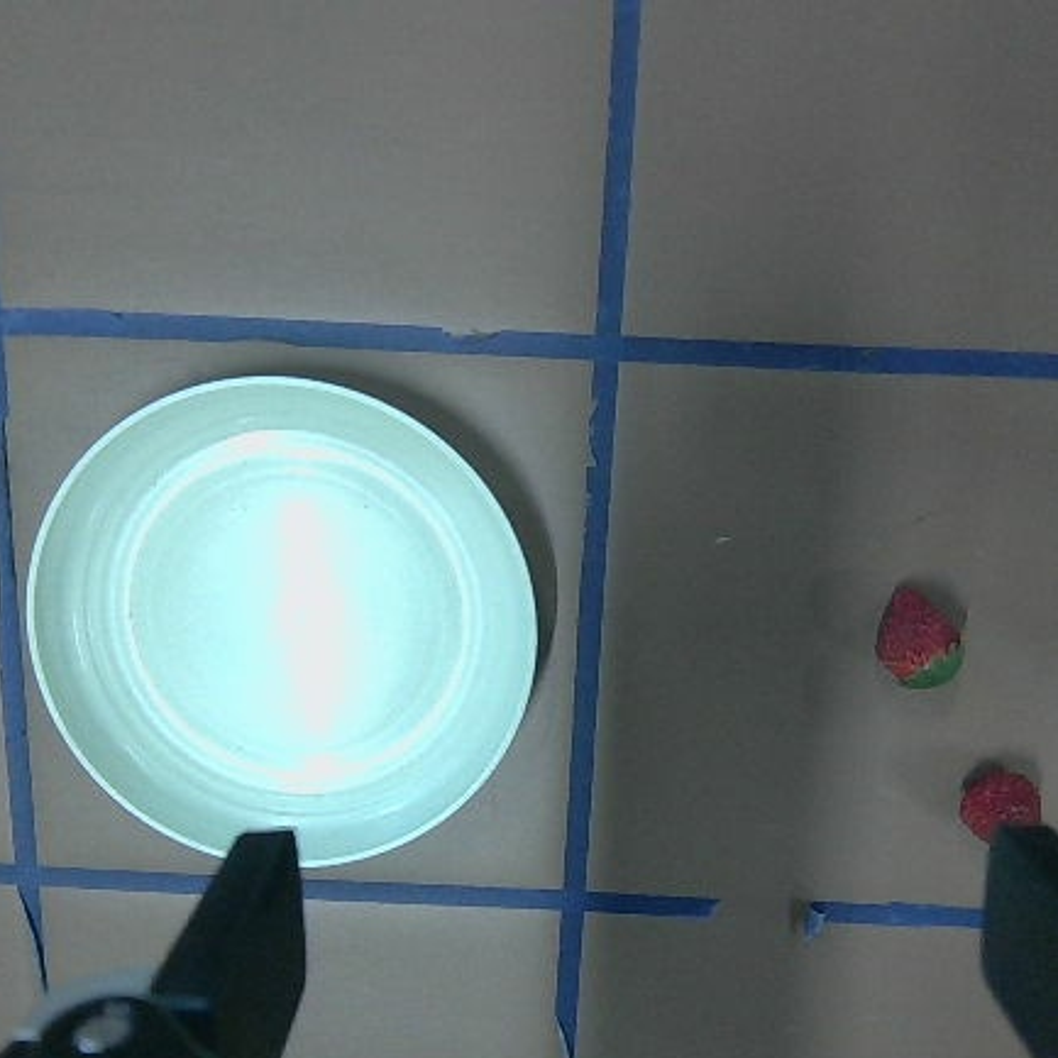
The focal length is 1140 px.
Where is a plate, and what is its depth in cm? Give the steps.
Location: (282, 592)
Endpoints: (28, 591), (535, 646)
Apparent size = √((535 − 28)² + (646 − 591)²) = 510 px
True size ≈ 19.8 cm
Depth = focal length × true size / apparent size = 1140 × 19.8 / 510 = 44.3 cm
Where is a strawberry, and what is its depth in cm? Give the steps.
Location: (917, 636)
Endpoints: (884, 611), (952, 678)
Apparent size = √((952 − 884)² + (678 − 611)²) = 95 px
True size ≈ 3.7 cm
Depth = focal length × true size / apparent size = 1140 × 3.7 / 95 = 44.4 cm
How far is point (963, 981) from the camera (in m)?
0.51
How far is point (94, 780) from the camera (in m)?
0.48
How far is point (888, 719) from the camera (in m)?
0.47
